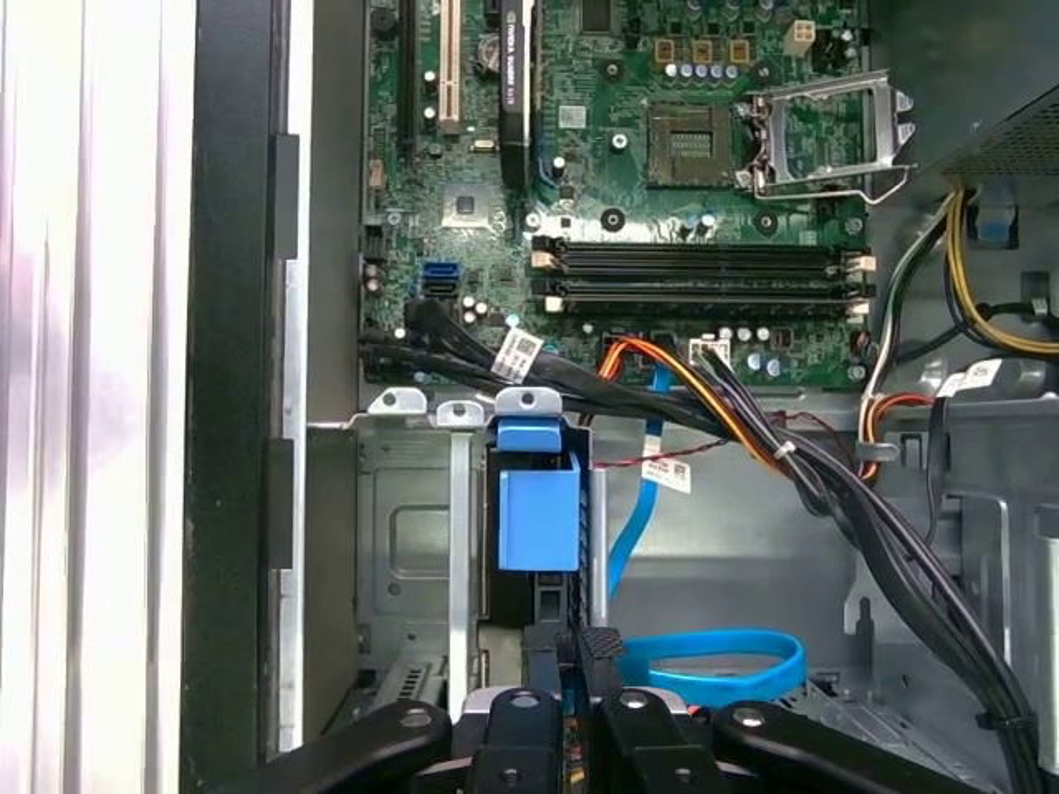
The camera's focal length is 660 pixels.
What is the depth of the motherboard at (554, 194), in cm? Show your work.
Actual size ≈ 23.3 cm
Edges: (364, 194), (859, 194)
Size in the image = 859 - 364 = 495 px
Distance from the camera = focal length · actual size / size in the image = 660 · 23.3 / 495 = 31.1 cm
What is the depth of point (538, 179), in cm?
31.5
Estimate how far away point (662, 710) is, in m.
0.113
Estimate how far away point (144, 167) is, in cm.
33.6
